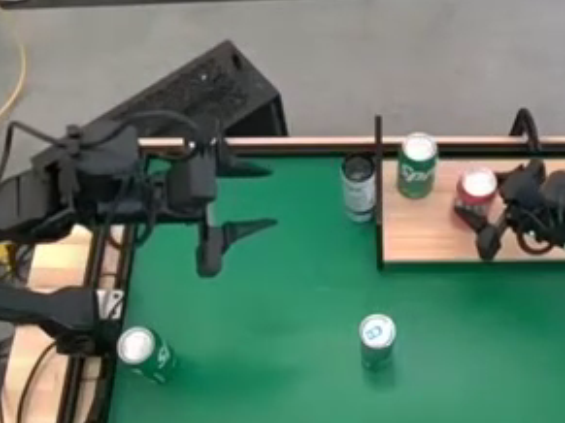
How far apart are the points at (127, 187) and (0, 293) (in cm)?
33.5
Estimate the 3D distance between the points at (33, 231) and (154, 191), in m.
0.127
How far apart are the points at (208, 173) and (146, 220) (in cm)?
9.7
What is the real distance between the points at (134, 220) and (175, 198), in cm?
6.1
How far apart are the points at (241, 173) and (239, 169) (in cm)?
1.2
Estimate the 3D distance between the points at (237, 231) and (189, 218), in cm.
5.6
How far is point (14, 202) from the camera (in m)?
0.639
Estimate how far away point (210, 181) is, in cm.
65.2
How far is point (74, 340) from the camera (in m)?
0.904
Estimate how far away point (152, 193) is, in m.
0.676
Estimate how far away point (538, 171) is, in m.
0.975
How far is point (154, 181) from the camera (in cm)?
68.1
